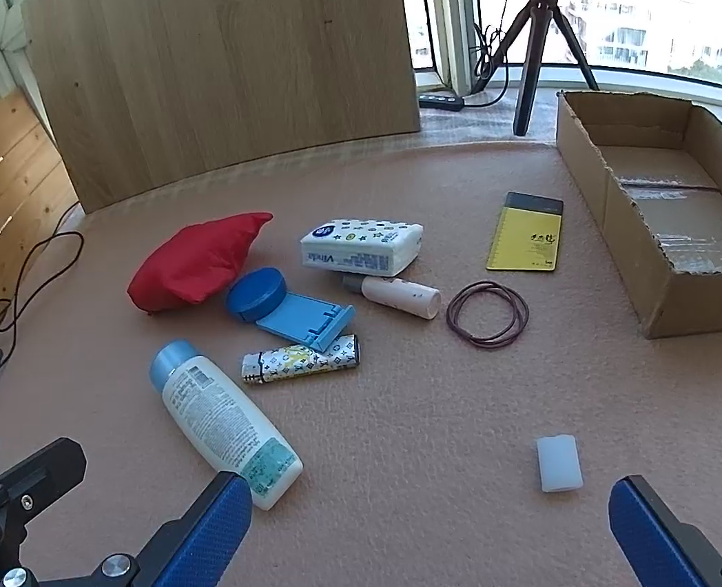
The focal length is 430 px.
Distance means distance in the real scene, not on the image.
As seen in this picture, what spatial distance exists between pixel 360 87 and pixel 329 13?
9.9 cm

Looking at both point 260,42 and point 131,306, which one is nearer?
point 131,306

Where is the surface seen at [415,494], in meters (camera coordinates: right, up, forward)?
(0.027, -0.106, 0.206)

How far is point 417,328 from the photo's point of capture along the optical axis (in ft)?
0.92

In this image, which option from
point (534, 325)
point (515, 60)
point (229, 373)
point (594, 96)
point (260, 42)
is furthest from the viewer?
point (515, 60)

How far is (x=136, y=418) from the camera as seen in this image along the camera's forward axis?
29.1cm

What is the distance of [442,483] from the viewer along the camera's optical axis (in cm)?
20.7

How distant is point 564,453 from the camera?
19.1cm

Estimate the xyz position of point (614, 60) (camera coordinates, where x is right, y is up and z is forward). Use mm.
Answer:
(414, 430, 566)

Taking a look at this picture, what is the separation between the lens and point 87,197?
0.59 meters

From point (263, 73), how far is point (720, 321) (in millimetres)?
514

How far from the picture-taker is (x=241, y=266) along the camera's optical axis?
0.35 metres

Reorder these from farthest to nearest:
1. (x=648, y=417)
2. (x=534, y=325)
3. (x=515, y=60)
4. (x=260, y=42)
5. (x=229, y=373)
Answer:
(x=515, y=60) → (x=260, y=42) → (x=229, y=373) → (x=534, y=325) → (x=648, y=417)

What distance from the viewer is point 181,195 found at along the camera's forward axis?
523 mm

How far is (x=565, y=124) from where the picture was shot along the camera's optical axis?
34.3cm

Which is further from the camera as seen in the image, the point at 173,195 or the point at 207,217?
the point at 173,195

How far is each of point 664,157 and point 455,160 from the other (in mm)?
228

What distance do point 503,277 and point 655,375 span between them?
12.7 cm

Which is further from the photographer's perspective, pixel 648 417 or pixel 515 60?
pixel 515 60

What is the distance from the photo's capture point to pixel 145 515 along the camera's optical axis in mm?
233

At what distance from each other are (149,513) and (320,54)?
1.539 feet

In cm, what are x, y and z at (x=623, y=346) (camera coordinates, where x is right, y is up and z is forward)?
(16.6, -3.0, 23.2)

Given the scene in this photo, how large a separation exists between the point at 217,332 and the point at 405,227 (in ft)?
0.55
